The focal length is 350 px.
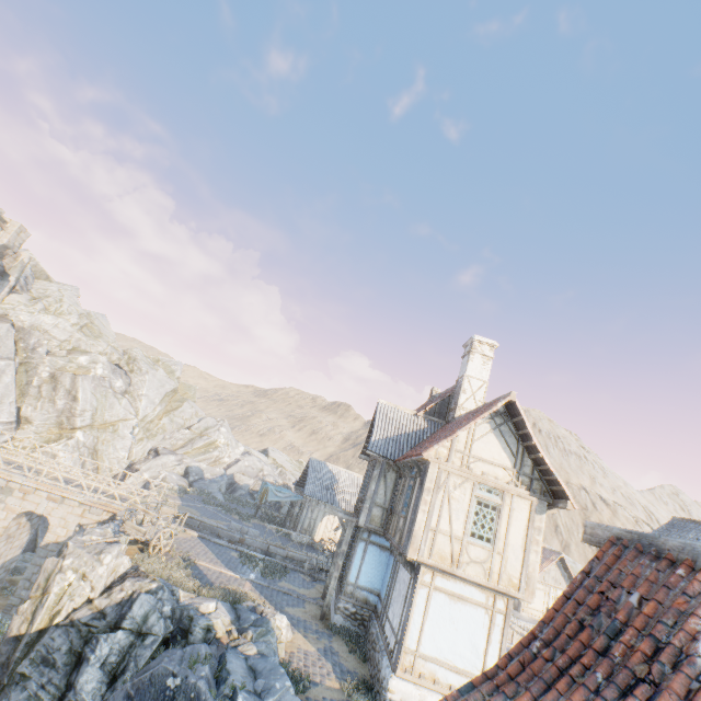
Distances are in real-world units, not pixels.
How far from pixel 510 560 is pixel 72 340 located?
43.3 m

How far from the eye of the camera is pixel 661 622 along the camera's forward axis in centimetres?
348

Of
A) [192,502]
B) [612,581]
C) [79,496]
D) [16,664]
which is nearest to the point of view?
[612,581]

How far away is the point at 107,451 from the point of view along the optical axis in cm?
3509

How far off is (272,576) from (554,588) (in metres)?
30.1

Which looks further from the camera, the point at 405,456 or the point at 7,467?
the point at 7,467

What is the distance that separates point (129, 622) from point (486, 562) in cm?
1102

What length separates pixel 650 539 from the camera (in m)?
4.43

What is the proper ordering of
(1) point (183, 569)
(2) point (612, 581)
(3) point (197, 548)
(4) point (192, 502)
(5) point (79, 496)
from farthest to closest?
(4) point (192, 502), (5) point (79, 496), (3) point (197, 548), (1) point (183, 569), (2) point (612, 581)

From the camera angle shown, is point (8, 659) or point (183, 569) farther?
point (183, 569)

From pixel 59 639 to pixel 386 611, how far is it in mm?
10206

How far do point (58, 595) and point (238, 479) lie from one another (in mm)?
30291

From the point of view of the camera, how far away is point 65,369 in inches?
1382

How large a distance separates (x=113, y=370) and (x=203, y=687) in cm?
3814

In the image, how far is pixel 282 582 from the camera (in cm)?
1748

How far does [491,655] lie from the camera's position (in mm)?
10344

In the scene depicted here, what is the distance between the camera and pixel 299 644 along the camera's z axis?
1204 cm

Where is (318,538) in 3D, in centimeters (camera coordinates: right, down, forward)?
(-265, 1541, 2875)

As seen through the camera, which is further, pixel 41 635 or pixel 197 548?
pixel 197 548

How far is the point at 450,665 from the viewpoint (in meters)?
10.2

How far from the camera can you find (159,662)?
9047mm

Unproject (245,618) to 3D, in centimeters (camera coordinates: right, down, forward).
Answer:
(-353, 904, 1184)

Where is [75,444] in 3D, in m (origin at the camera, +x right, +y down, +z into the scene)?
(-25.81, 8.78, 32.84)
